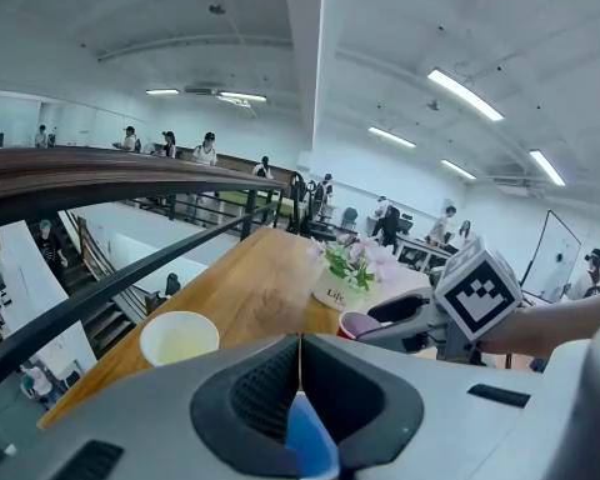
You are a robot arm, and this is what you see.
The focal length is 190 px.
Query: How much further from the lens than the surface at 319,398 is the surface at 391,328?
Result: 11.8 cm.
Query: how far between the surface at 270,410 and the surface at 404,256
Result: 349.2 cm.
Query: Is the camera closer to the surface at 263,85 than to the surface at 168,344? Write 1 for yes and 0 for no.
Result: 0
